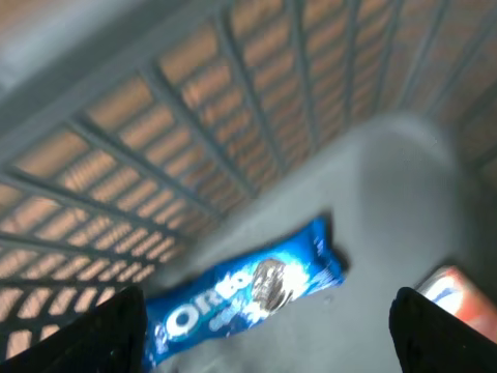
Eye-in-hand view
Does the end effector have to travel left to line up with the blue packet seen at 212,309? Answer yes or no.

yes

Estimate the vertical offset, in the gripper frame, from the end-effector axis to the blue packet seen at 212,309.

down: 0.156 meters

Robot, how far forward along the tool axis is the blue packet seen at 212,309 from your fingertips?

about 0.150 meters

